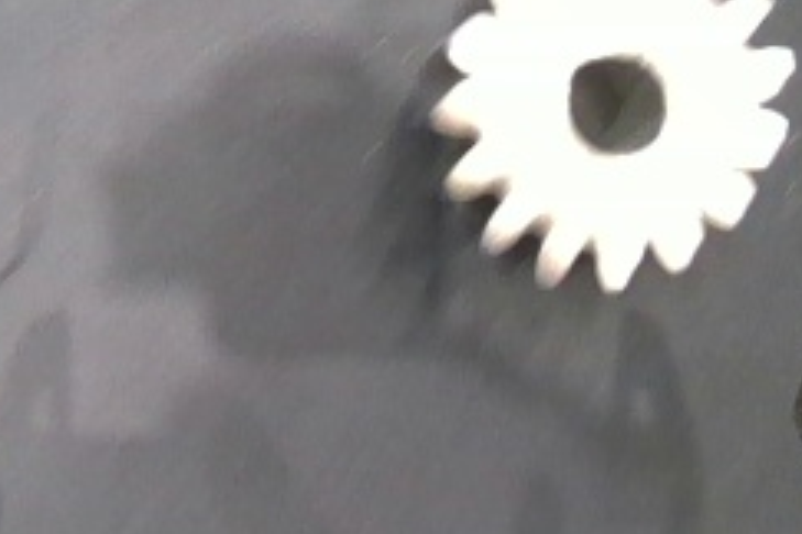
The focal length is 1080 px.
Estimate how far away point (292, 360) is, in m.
0.194
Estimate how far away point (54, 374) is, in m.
0.195
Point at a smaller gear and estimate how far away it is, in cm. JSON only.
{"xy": [608, 110], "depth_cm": 17.8}
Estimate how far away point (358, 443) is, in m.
0.198
